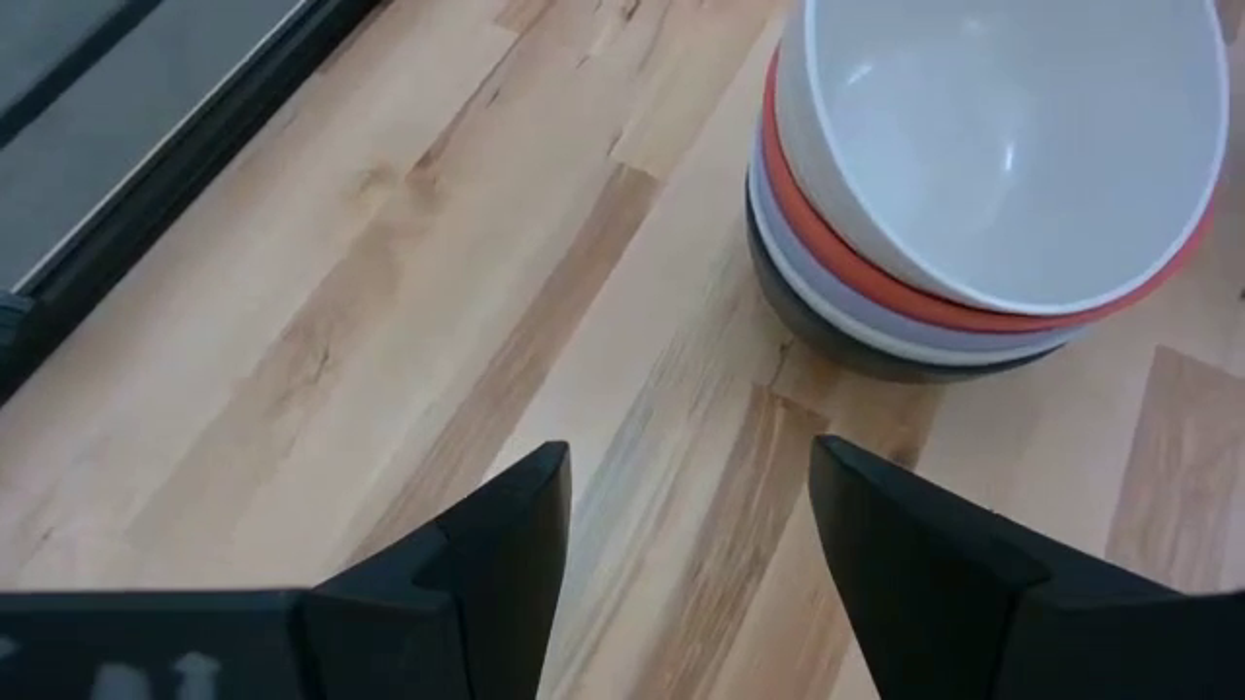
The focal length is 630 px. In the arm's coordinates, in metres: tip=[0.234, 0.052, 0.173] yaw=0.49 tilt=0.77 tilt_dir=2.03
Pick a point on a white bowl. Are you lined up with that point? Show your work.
White bowl: at (1012, 137)
Spot straight below the gripper: (641, 571)
Error right in the image ≈ 0.141 m
Error up in the image ≈ 0.149 m
Image right, in the arm's axes = (cos(yaw), sin(yaw)) = (cos(0.49), sin(0.49)) = (0.882, 0.471)
Image up, in the arm's axes = (-sin(yaw), cos(yaw)) = (-0.471, 0.882)
Move = error right × image right + error up × image up = 0.141 × (0.882, 0.471) + 0.149 × (-0.471, 0.882) = (0.054, 0.198) m
Goal = tip + move = (0.234, 0.052) + (0.054, 0.198) = (0.288, 0.250) m
Distance to move = √(0.054² + 0.198²) = 0.205 m
Lined up (within 0.02 m)? 0.205 ≥ 0.02, so no
